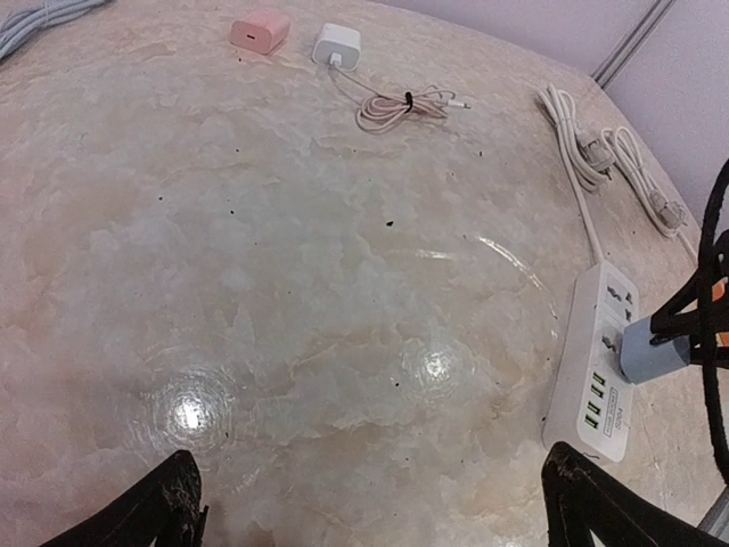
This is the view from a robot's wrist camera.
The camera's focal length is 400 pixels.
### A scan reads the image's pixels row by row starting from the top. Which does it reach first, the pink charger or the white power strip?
The pink charger

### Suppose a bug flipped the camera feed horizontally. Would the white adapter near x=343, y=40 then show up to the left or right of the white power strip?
Right

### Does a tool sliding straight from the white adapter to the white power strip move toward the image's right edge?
Yes

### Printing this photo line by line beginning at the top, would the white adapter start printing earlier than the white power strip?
Yes

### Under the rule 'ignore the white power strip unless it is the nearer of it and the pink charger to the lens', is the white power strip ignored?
No

